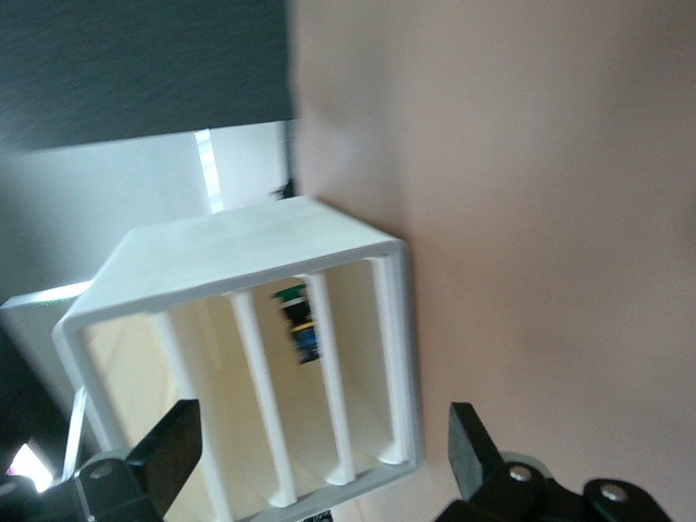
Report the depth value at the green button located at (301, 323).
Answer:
0.422 metres
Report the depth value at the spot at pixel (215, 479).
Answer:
0.396 metres
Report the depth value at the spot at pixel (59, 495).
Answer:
0.102 metres
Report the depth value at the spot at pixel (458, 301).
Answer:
0.336 metres
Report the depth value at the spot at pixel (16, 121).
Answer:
2.268 metres
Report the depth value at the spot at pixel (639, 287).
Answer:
0.183 metres
